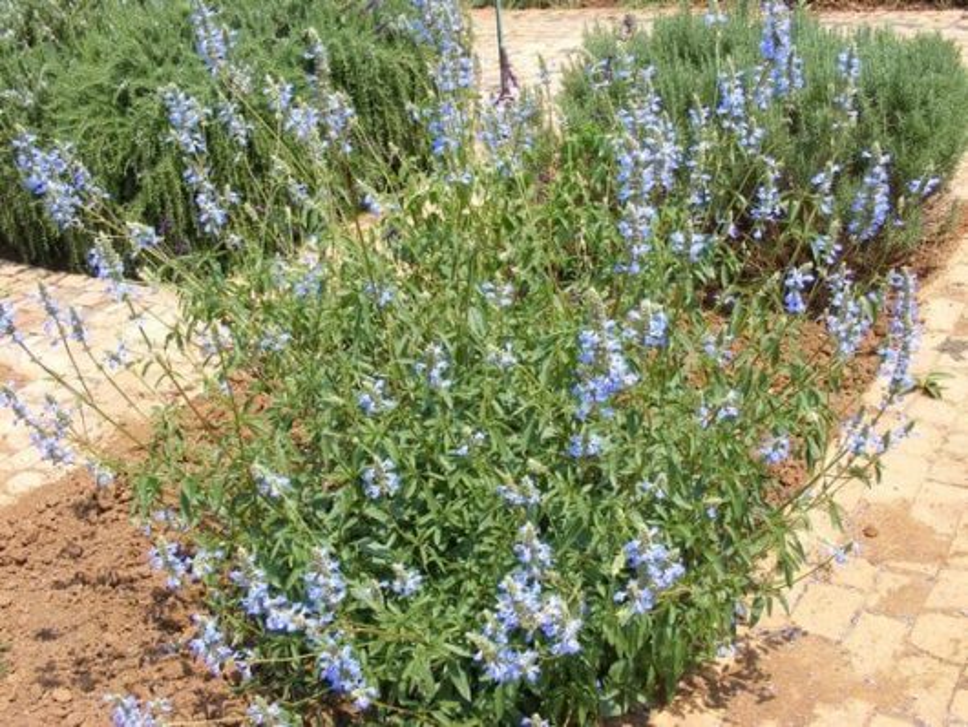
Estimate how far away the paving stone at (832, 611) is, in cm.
390.8
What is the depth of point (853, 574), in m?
4.04
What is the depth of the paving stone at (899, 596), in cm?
394.6
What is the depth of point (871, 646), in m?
3.78
